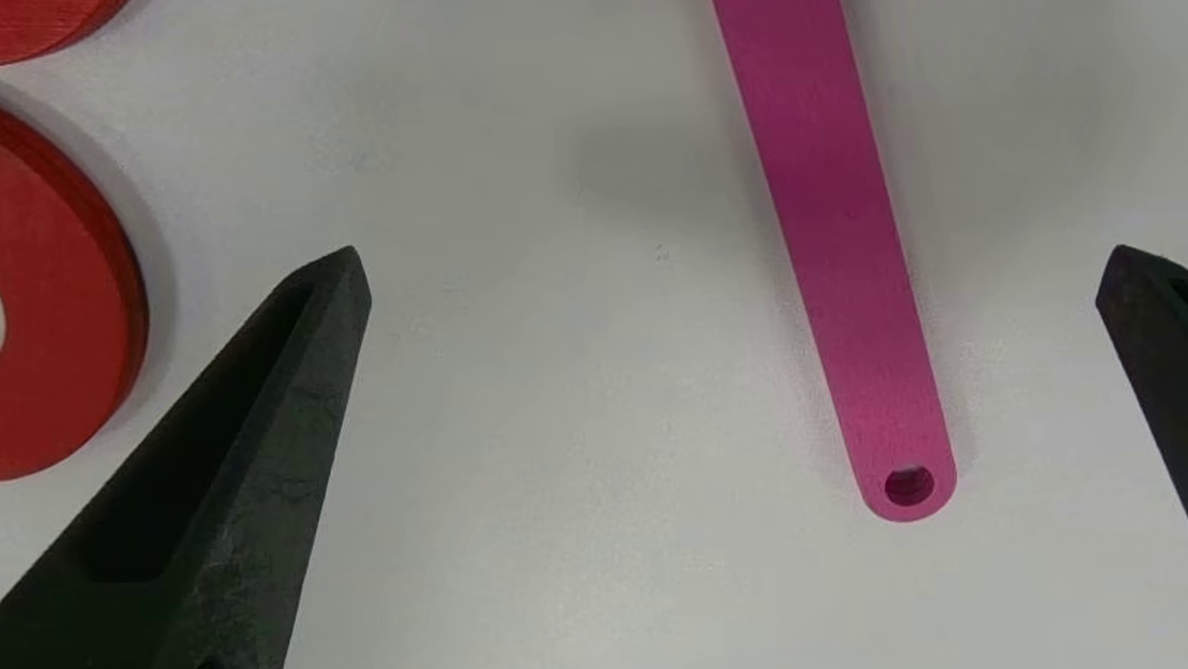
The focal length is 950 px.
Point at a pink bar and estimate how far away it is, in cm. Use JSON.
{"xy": [818, 167], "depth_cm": 15.1}
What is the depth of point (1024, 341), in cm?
17.0
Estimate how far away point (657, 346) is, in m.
0.169
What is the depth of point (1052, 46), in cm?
14.9
